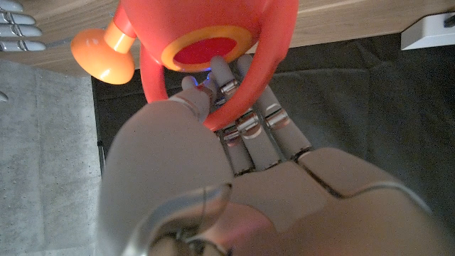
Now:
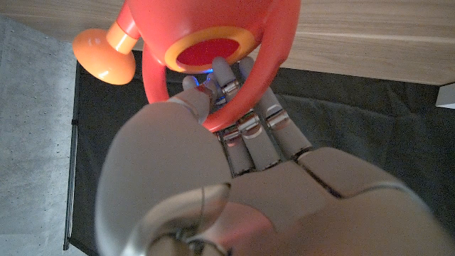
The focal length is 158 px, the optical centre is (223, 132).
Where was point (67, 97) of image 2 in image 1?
[90, 123]
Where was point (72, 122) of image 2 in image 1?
[98, 144]
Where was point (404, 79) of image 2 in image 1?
[369, 34]
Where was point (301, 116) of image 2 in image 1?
[289, 87]
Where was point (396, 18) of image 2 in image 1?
out of view
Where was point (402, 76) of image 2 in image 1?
[365, 32]
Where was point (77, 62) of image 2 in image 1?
[93, 92]
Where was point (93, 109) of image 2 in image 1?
[113, 129]
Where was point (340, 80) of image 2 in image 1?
[316, 49]
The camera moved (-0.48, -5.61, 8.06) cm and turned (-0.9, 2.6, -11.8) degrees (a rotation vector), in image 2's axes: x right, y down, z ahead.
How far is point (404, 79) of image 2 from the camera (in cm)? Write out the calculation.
Same point in image 1: (369, 34)
Lens distortion: small, but non-square pixels can throw off triangulation
Depth ~ 38.7 cm
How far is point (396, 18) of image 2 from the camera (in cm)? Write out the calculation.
Same point in image 1: out of view, so can't triangulate
Depth ~ 22.6 cm
